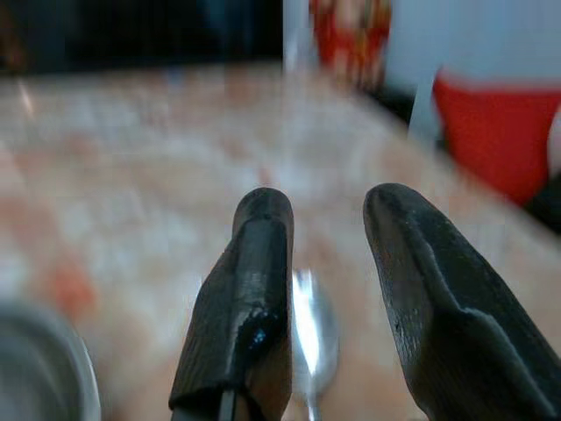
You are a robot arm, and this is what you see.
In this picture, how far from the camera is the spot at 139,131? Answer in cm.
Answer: About 46.0 cm from the camera.
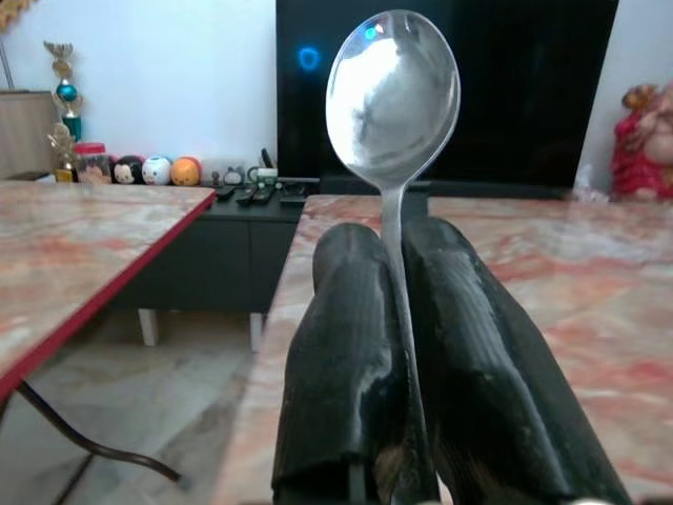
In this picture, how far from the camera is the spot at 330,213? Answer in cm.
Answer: About 81.2 cm from the camera.
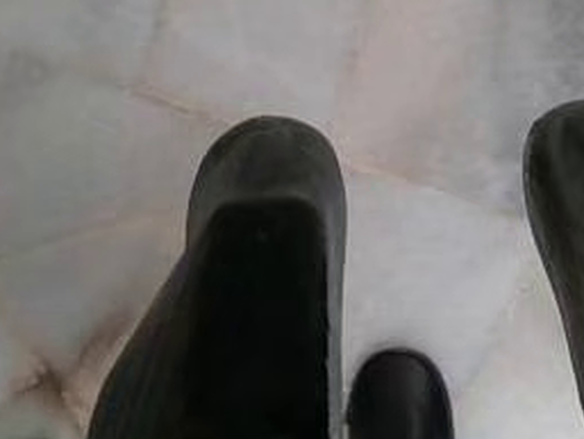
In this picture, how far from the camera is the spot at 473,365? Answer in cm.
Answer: About 64.6 cm from the camera.
